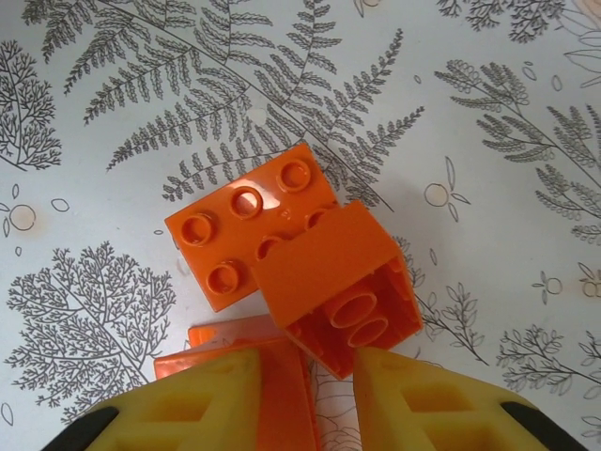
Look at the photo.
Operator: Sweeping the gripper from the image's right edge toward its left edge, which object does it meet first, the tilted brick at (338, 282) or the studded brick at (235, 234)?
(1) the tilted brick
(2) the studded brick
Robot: (1)
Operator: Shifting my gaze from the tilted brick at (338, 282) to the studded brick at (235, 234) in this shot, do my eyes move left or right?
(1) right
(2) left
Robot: (2)
